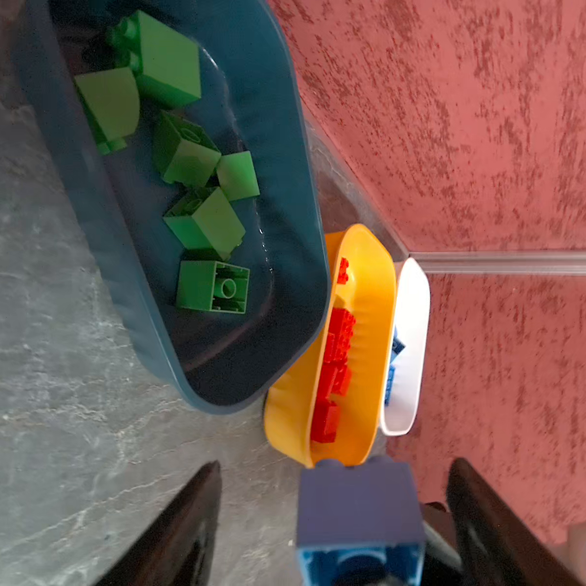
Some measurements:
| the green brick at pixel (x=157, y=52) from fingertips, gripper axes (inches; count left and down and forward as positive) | (3.9, -4.7, 6.7) |
